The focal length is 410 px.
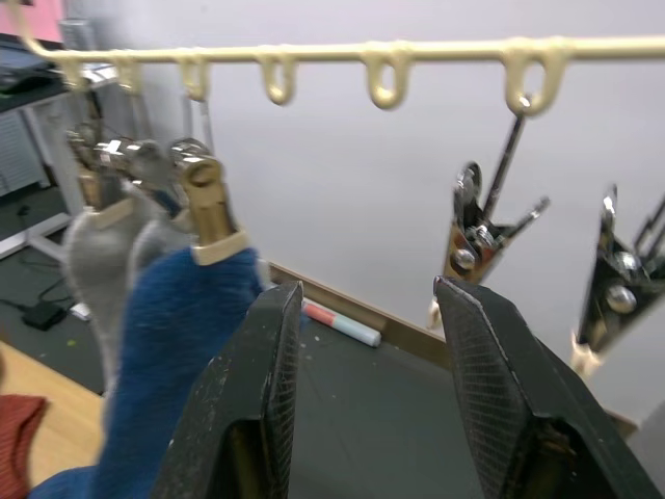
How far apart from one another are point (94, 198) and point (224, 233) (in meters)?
0.083

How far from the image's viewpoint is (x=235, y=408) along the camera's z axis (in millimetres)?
62

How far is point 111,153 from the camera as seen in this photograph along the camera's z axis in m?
0.169

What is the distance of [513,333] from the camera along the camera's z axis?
0.072 meters

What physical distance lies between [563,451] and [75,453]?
0.340 m

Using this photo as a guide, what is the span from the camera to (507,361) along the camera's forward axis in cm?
6.6

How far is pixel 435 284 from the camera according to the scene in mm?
109

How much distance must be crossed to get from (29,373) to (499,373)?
38.2cm

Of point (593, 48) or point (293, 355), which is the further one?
point (593, 48)

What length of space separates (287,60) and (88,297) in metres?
0.146

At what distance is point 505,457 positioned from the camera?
2.57 inches

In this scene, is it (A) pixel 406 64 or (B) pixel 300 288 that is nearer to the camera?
(B) pixel 300 288

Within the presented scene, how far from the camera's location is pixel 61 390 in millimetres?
321

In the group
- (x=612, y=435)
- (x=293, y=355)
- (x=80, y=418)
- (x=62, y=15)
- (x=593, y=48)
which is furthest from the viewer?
(x=62, y=15)

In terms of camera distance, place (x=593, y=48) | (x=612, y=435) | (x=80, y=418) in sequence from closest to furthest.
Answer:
1. (x=612, y=435)
2. (x=593, y=48)
3. (x=80, y=418)

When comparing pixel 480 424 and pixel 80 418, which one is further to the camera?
pixel 80 418

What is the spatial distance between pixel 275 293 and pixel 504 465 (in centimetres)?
5.4

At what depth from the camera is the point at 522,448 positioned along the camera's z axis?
6.3 centimetres

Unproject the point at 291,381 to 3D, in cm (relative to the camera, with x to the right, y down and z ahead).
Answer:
(-0.8, 2.6, 8.2)

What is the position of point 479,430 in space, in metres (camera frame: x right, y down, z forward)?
(0.028, 0.033, 0.075)

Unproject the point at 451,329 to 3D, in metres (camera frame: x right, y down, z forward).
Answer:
(0.028, 0.018, 0.093)

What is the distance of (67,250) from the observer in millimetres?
193

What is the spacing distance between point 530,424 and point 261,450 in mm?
41
